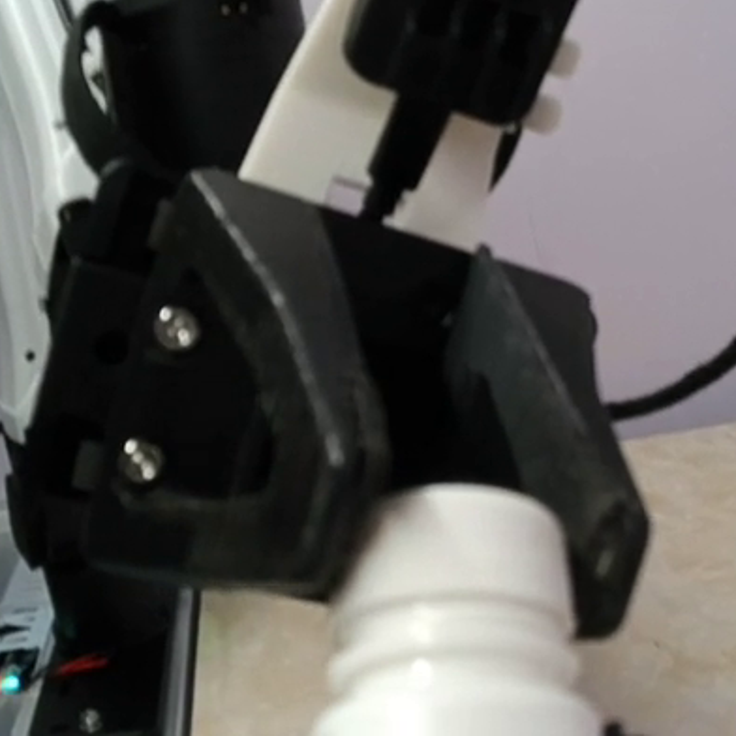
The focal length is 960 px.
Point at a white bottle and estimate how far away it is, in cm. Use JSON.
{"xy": [451, 613], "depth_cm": 8.5}
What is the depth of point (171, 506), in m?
0.132
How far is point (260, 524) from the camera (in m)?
0.103
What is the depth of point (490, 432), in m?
0.140
